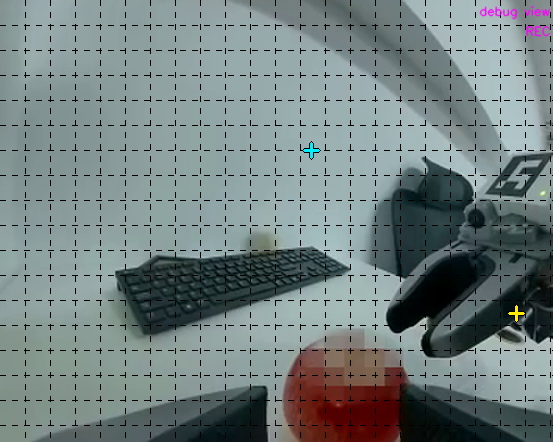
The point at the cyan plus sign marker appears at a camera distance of 622 millimeters.
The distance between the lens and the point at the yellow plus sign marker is 95 millimeters.
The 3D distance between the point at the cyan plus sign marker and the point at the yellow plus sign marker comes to 584 millimeters.
